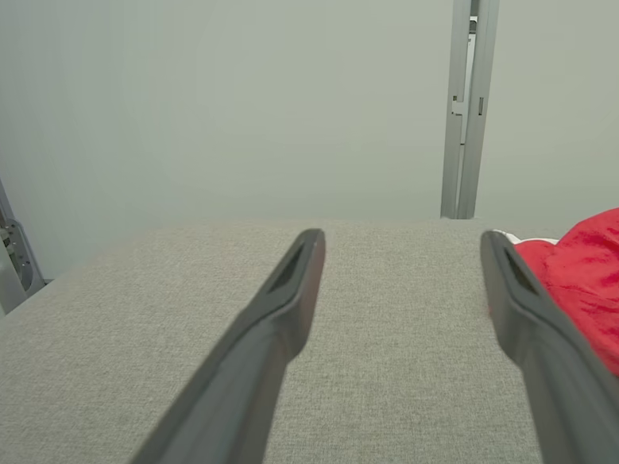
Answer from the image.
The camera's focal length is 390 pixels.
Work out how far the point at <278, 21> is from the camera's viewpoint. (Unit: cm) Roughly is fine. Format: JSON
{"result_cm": 72}
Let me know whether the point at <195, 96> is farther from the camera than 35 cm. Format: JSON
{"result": true}
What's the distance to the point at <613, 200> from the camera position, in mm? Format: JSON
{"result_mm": 735}
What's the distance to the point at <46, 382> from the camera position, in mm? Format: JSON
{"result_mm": 328}
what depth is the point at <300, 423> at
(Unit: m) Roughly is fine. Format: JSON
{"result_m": 0.26}
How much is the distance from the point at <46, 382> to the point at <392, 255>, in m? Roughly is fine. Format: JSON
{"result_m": 0.32}
